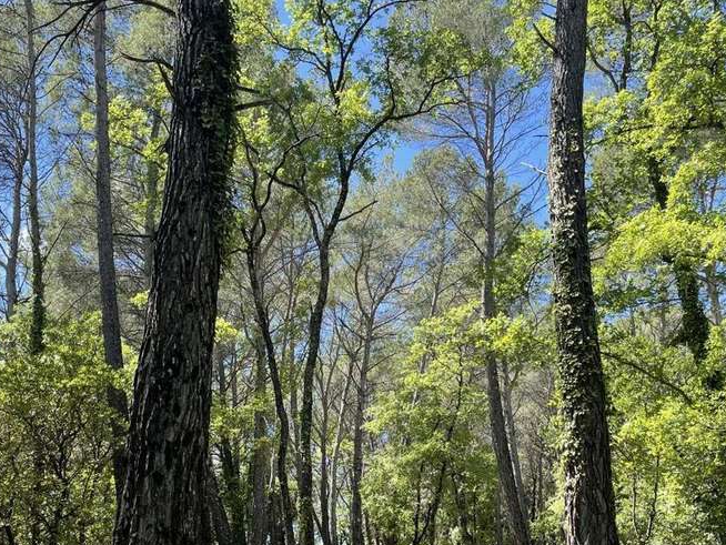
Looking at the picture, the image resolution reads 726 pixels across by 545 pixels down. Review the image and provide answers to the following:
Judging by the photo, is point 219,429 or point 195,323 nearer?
point 195,323

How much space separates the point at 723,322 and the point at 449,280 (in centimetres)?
1416

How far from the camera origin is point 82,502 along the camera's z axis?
30.8 feet

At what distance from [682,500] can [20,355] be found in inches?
463

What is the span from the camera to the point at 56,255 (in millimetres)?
19600

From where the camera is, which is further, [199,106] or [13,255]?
[13,255]

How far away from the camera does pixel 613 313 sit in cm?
1142

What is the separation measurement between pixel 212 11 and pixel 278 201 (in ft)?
36.0

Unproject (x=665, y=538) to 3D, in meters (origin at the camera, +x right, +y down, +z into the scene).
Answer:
(6.00, 5.33, 13.08)

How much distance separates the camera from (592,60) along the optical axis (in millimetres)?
13499

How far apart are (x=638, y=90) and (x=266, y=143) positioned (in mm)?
6768

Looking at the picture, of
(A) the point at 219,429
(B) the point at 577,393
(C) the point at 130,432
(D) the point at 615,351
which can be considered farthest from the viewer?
(A) the point at 219,429

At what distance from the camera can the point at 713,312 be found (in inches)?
730

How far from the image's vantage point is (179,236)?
4.87 m

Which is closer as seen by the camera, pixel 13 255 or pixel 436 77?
pixel 436 77

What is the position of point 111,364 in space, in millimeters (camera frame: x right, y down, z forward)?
(-4531, 1659, 11261)

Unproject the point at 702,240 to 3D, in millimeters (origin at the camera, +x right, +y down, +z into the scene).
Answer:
(4429, -398, 8951)

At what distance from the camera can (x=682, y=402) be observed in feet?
31.7

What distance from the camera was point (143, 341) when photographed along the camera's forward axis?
15.5 ft

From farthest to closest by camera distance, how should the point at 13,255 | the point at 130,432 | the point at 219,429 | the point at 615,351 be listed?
the point at 13,255 → the point at 219,429 → the point at 615,351 → the point at 130,432

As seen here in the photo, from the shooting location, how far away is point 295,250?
811 inches

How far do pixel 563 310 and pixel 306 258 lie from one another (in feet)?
49.3

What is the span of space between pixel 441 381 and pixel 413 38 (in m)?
8.44
